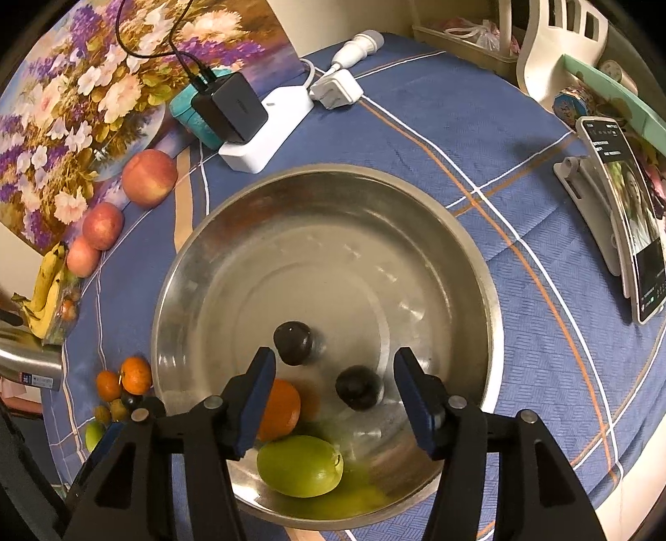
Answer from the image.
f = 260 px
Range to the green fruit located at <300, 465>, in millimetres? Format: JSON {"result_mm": 102}
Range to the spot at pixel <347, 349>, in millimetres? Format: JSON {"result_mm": 152}
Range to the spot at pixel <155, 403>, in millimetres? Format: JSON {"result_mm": 122}
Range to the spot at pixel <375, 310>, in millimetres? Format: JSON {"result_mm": 156}
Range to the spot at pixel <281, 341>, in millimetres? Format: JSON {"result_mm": 145}
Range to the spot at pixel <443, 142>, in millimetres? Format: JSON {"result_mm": 187}
